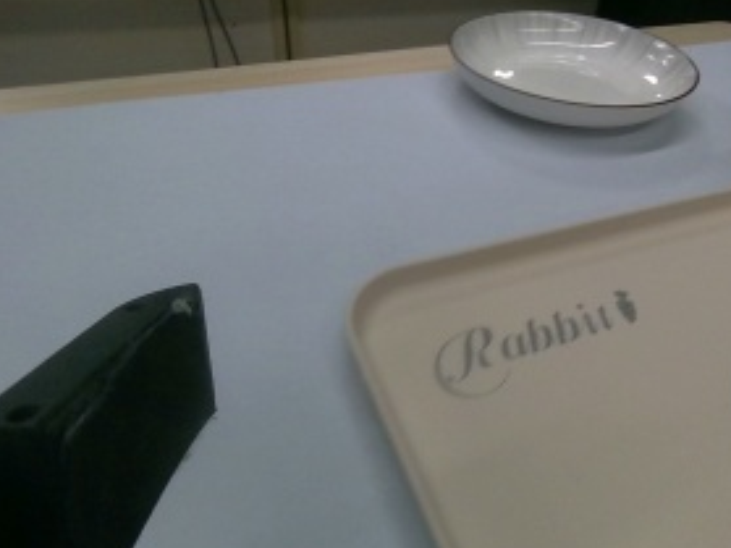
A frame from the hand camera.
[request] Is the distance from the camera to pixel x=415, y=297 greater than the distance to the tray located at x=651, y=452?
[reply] yes
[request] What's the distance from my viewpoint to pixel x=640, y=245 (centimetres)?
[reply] 28.0 centimetres
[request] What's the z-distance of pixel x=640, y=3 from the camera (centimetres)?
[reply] 117.3 centimetres
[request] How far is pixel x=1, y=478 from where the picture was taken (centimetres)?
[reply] 6.0 centimetres
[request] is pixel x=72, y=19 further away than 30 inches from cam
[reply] yes
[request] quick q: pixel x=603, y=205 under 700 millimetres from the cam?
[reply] yes
